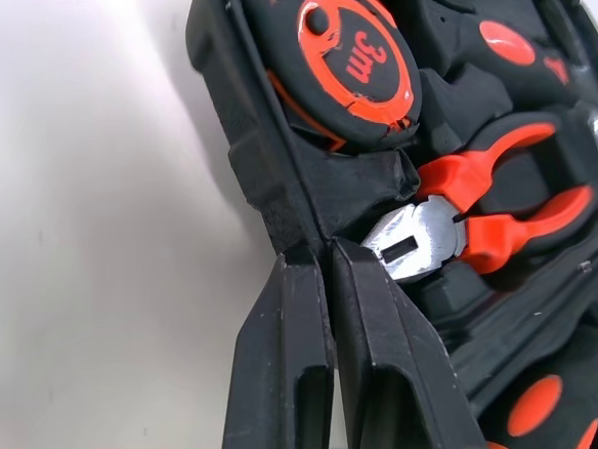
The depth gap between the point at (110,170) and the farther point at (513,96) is 3.9cm.
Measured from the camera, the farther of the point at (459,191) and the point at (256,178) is the point at (459,191).
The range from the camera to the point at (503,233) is 12.9cm.
